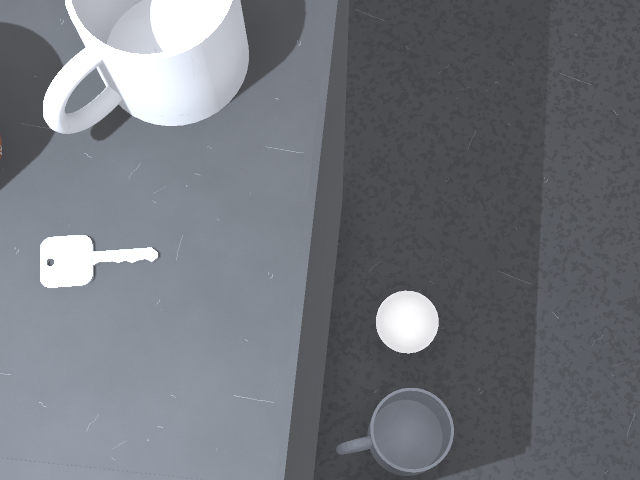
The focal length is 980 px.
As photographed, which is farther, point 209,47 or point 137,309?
point 137,309

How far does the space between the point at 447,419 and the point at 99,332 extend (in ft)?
1.967

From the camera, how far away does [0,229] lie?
492mm

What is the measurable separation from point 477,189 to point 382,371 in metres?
0.243

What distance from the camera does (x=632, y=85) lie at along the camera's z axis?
118.6 centimetres

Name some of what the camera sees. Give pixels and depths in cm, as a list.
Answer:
- ball [407,321]: 104.0 cm

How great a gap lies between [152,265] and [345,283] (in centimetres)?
64.7

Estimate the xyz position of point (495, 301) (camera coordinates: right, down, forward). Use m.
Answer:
(0.199, 0.070, 1.114)

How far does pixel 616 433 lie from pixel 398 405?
0.786 ft

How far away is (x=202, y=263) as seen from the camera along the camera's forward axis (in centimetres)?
48.6

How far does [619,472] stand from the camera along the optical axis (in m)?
1.061

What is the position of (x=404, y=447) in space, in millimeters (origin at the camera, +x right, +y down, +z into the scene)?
(92, 226, 1067)

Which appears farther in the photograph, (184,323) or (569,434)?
(569,434)

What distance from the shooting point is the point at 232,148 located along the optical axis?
0.502 meters

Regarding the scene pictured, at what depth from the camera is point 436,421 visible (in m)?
1.074

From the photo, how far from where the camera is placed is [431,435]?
1070mm

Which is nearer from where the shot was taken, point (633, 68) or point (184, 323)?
point (184, 323)

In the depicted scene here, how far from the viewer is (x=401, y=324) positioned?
3.416 ft
